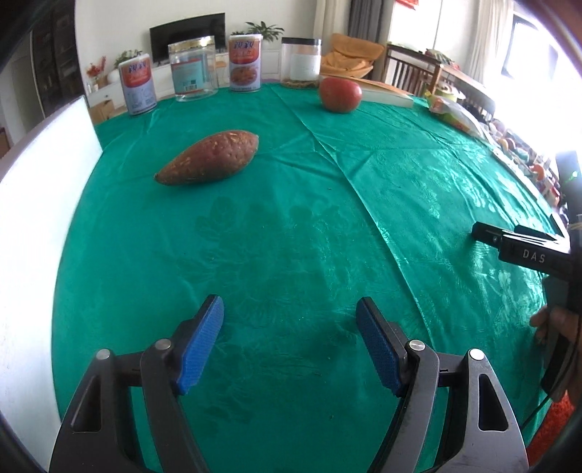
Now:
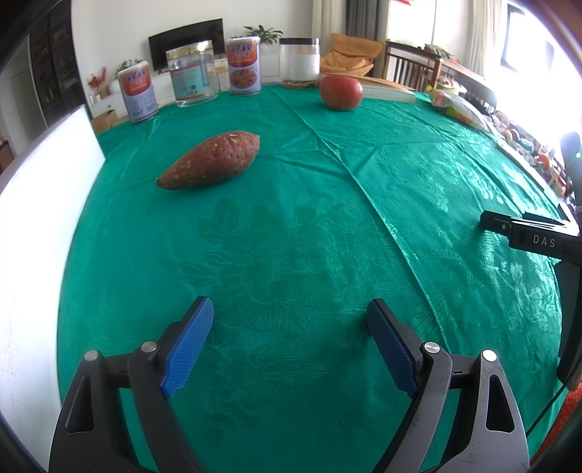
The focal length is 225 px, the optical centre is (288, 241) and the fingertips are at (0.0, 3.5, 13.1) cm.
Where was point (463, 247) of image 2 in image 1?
[453, 253]
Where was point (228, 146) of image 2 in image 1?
[228, 144]
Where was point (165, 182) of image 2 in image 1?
[164, 178]
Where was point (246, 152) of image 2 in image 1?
[245, 151]
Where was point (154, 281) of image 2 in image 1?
[151, 276]
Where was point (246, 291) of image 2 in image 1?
[241, 288]
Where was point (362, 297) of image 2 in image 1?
[354, 297]
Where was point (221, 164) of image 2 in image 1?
[220, 163]
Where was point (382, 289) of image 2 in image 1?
[373, 290]
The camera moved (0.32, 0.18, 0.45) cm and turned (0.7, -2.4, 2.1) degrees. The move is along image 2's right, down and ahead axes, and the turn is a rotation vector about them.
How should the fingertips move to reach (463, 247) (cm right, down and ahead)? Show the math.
Match in image 1: (453, 253)
Lens distortion: too large to triangulate
Depth by eye ≈ 14.3 cm
Right of the camera ≈ 14.4 cm
Down from the camera ≈ 0.5 cm
Offset = (right, down, depth) - fingertips = (14.4, 0.5, 14.3) - (0.0, 3.5, 13.1) = (14.4, -3.0, 1.2) cm
Would closing now pinch that exact spot? no
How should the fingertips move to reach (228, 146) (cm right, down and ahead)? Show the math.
Match in image 1: (228, 144)
Lens distortion: small
Without the rotation = (228, 144) rotated by (-0.7, 2.4, -2.1) degrees = (235, 150)
Disparity in x = 235 - 228 = 7 px, too small to triangulate
Depth by eye ≈ 16.2 cm
Right of the camera ≈ -4.7 cm
Down from the camera ≈ -7.5 cm
Offset = (right, down, depth) - fingertips = (-4.7, -7.5, 16.2) - (0.0, 3.5, 13.1) = (-4.7, -11.0, 3.1) cm
Would closing now pinch that exact spot? no
